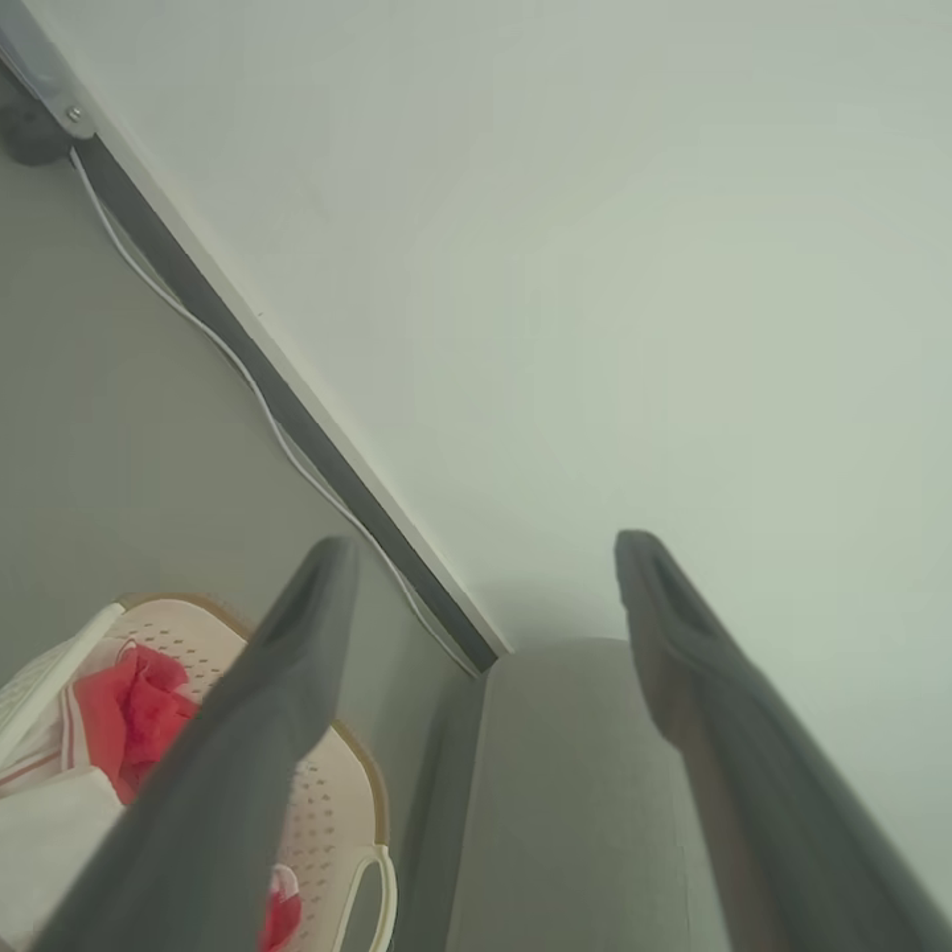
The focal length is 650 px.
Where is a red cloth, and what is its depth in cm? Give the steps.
Position in the image: (136, 712)
Edge pixels: (89, 761), (165, 656)
Span in pixels = √((165 - 89)² + (761 - 656)²) = 130 px
Physical span ≈ 8.3 cm
Depth = focal length · physical span / span in pixels = 650 · 8.3 / 130 = 41.5 cm
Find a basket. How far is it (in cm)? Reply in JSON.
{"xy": [177, 623], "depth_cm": 45.4}
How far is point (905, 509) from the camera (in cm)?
77.3
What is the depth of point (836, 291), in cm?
64.4
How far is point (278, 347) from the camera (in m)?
0.772
